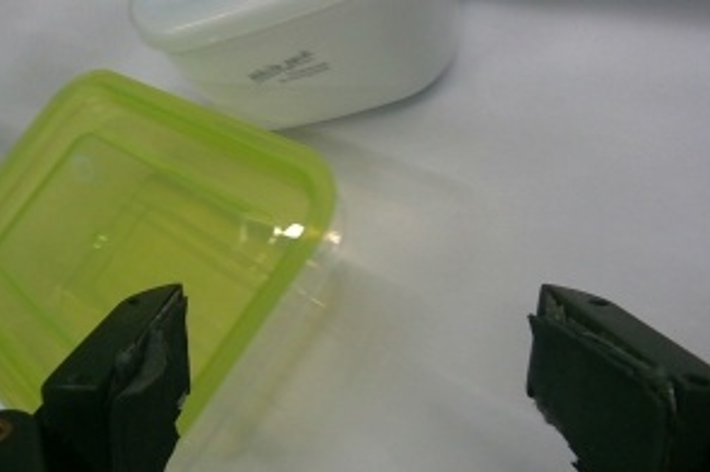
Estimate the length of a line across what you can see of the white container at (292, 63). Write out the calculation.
True size ≈ 9.7 cm
Edges: (176, 63), (446, 63)
Size in pixels = 446 - 176 = 270 px
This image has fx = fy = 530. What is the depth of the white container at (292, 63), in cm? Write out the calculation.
Depth = focal length · true size / size in pixels = 530 · 9.7 / 270 = 19.0 cm
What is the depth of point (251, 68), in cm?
18.2
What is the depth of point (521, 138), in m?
0.180
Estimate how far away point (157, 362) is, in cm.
8.3
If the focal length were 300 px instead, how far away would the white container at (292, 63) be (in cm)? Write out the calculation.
Depth = focal length · true size / size in pixels = 300 · 9.7 / 270 = 10.8 cm
